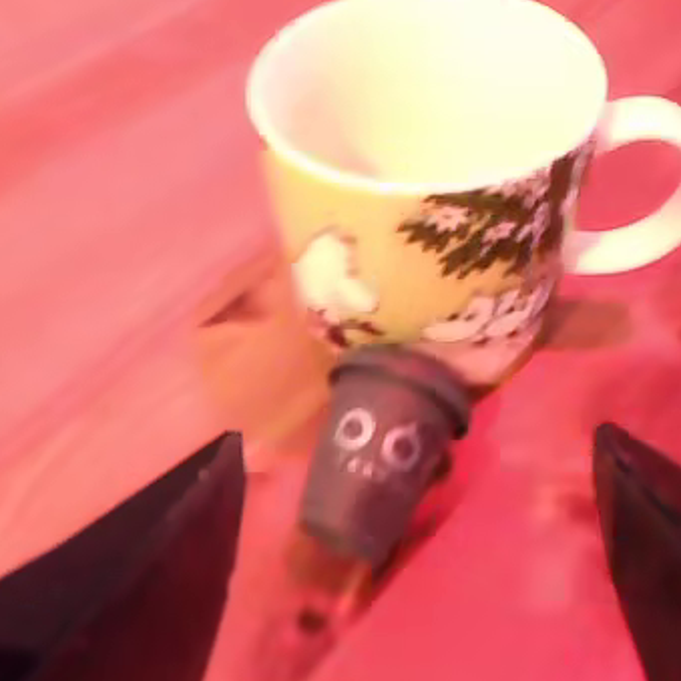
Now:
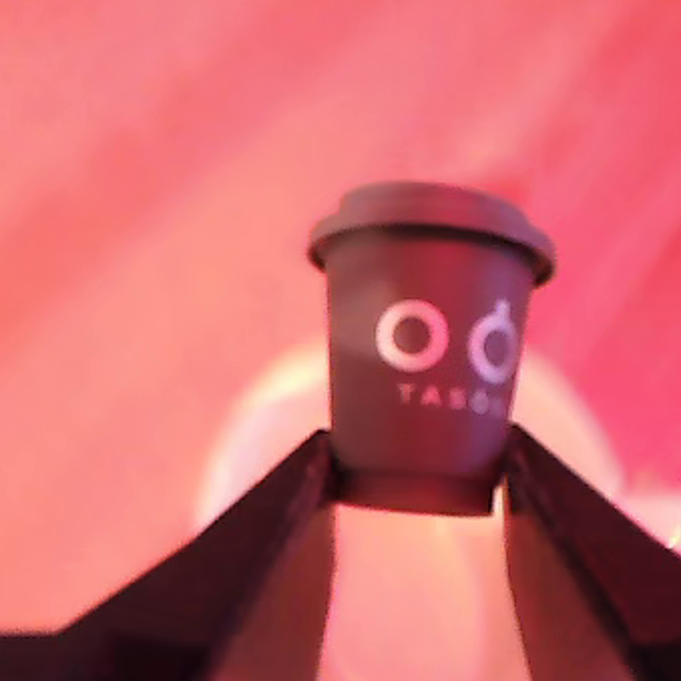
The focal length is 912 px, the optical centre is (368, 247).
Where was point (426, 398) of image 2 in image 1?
moved
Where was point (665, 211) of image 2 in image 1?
[659, 70]
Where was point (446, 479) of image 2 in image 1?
moved
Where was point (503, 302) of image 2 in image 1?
moved
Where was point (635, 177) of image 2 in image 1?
[634, 49]
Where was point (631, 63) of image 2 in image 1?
out of view
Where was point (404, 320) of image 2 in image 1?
moved
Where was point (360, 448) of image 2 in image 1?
moved
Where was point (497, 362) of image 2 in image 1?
moved
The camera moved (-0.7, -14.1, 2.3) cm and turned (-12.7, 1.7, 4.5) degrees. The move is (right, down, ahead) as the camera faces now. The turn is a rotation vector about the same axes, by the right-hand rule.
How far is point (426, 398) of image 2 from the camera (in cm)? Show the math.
Same point in image 1: it moved, so can't triangulate
Depth by eye ≈ 11.3 cm
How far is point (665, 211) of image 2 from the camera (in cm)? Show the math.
Same point in image 1: (659, 70)
Lens distortion: small
With the camera's turn undone = (659, 70) rotated by (12.7, -1.7, -4.5) degrees = (626, -174)
Shift in y = -174 - 211 = -385 px
Pixels from centre = -174 - 247 = -421 px
Depth = (focal length · move down - pixels from centre · move ahead) / shift = (912 · (-14.1) - (-421) · 2.3) / (-385) = (-12859.2 - (-968.3)) / (-385) = -11890.9 / (-385) = 30.9 cm
